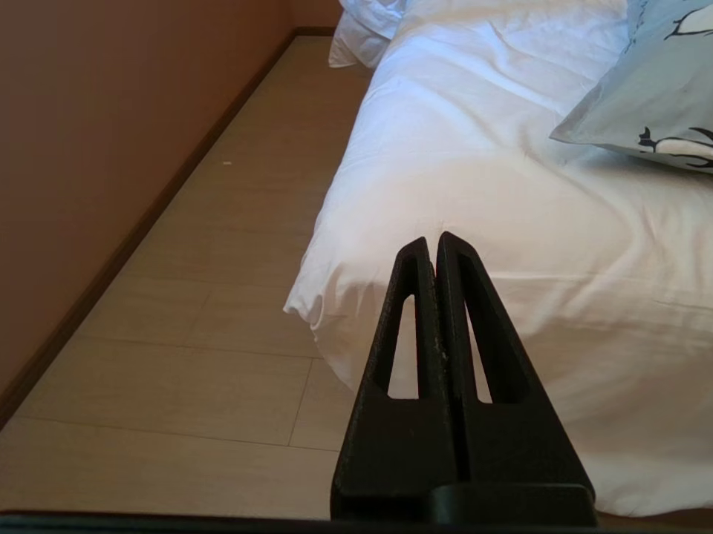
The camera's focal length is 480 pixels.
Query: Looking at this photo, would you say the point at (57, 307) is nearer to the camera than the point at (460, 202)? Write 1 for yes and 0 for no.
Result: 0
Query: From the camera, how far is the point at (80, 321), in centimetres? Round it.
Result: 114
Query: What's the camera's distance to the point at (581, 131), in centimetres? Round it.
Result: 43
Query: Range to the point at (27, 275), in centimetres? Round it.
Result: 103
Query: Which lies at the greater depth: the point at (186, 116) or the point at (703, 44)?
Result: point at (186, 116)
Query: need distance the point at (80, 321) to the point at (57, 307)
Give it in centimetres. Round it.
Result: 6
